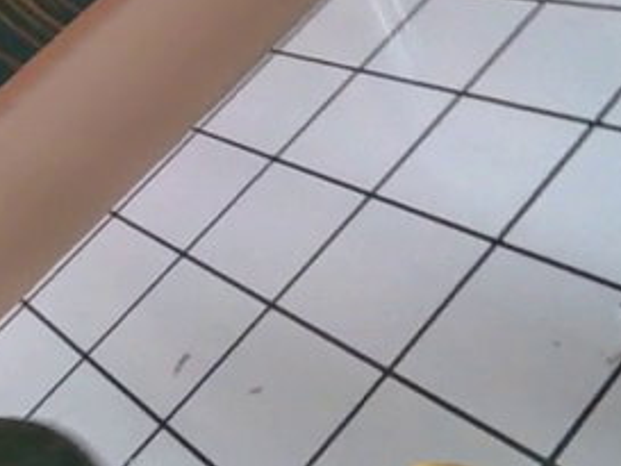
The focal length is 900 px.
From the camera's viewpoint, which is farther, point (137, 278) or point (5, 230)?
point (5, 230)

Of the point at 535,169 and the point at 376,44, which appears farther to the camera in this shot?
the point at 376,44

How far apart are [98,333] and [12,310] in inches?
4.14

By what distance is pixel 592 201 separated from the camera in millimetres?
530

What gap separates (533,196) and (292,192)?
0.169 meters

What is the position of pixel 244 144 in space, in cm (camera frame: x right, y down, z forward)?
(-5.2, -7.0, 70.5)

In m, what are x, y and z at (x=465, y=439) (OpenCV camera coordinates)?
(0.074, 0.101, 0.463)

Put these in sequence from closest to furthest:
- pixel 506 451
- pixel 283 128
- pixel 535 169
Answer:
pixel 506 451 < pixel 535 169 < pixel 283 128

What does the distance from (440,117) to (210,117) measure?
21.0 cm

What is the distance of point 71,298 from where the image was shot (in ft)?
2.171

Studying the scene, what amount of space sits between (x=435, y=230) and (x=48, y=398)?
279 mm

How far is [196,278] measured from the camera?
2.039 ft

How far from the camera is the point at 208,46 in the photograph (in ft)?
2.717

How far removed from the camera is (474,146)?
1.962 ft

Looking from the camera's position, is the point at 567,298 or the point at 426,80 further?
the point at 426,80

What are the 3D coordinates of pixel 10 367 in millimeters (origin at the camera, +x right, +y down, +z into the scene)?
(-219, 99, 639)

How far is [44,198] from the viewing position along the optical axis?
752 millimetres

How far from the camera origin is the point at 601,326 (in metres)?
0.476

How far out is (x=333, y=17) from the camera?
2.538 ft

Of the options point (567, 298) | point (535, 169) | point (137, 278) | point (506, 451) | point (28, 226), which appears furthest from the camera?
point (28, 226)

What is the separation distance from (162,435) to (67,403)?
3.48 inches

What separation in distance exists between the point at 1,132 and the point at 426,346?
15.87 inches

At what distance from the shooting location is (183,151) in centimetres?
73.2
